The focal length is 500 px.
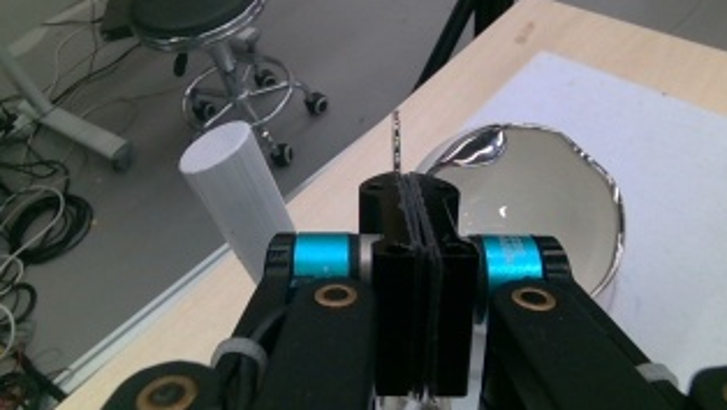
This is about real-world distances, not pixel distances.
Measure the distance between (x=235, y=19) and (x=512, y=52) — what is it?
27.72 inches

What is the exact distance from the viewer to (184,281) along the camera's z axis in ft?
3.967

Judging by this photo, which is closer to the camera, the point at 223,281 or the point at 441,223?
the point at 441,223

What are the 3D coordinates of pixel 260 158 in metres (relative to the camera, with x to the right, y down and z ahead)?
(-0.027, -0.012, 0.130)

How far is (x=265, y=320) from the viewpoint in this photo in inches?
3.01

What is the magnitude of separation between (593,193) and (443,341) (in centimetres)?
26.4

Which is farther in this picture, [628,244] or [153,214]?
[153,214]

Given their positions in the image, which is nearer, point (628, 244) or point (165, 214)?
point (628, 244)

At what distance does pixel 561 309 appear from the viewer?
2.73 inches

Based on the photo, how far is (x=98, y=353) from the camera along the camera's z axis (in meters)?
1.123

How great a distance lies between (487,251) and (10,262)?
1.535 m

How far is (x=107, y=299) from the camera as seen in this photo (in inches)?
47.62

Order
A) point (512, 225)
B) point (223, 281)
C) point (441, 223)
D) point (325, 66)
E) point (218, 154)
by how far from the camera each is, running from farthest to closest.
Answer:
1. point (325, 66)
2. point (223, 281)
3. point (512, 225)
4. point (218, 154)
5. point (441, 223)

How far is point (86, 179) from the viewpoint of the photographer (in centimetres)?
146.8

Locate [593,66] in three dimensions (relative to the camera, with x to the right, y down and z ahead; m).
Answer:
(0.244, -0.147, 0.529)

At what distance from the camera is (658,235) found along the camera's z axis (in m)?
0.381

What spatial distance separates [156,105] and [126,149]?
251mm

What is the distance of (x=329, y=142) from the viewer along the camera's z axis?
4.700ft

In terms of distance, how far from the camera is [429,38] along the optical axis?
1.670 m

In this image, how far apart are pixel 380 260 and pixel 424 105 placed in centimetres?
46.2

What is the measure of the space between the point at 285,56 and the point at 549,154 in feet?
4.957

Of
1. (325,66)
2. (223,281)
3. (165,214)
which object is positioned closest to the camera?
(223,281)

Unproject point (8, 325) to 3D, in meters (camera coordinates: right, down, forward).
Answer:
(-0.842, 0.285, 1.177)
